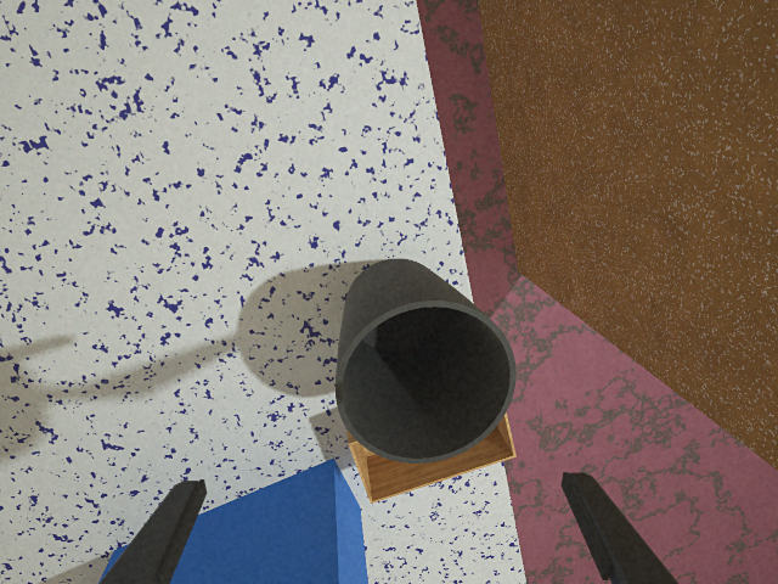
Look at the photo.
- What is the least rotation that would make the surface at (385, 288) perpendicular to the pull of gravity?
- roughly 85 deg
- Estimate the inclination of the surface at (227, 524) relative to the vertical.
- roughly 0 deg
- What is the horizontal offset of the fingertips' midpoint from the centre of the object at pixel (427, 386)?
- roughly 3.6 cm
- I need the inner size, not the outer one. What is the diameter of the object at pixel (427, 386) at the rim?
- roughly 8.0 cm
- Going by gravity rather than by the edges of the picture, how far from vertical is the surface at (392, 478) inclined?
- roughly 0 deg
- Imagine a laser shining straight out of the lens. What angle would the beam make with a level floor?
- roughly 69 deg
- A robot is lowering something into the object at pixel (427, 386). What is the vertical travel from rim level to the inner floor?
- roughly 10.2 cm
